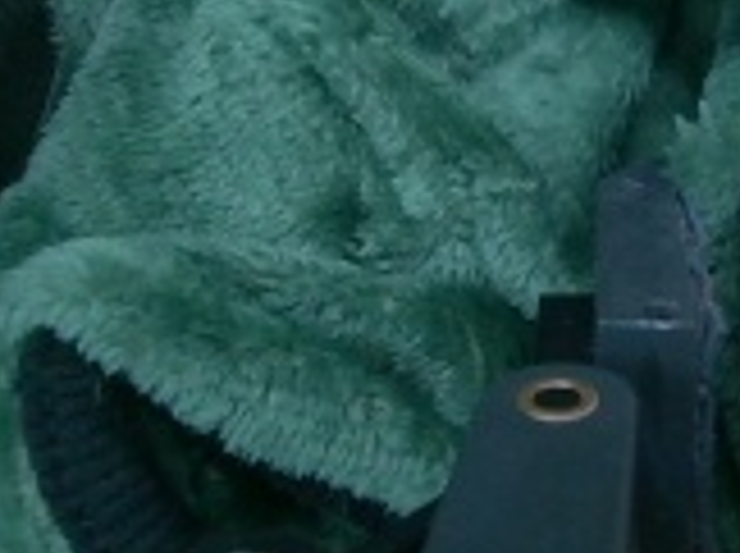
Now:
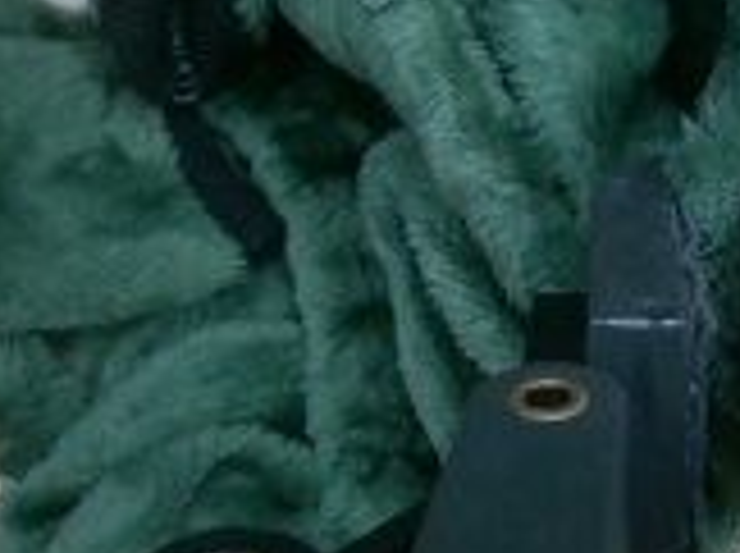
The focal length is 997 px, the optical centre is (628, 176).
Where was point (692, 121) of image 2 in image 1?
moved
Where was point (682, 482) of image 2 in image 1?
on the gripper
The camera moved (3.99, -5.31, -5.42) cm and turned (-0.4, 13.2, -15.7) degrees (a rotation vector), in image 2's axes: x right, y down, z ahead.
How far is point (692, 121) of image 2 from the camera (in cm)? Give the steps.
In image 1: it moved, so can't triangulate
Depth ≈ 10.5 cm
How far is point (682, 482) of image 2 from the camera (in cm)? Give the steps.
In image 1: it moves with the camera, so can't triangulate
Depth ≈ 7.6 cm
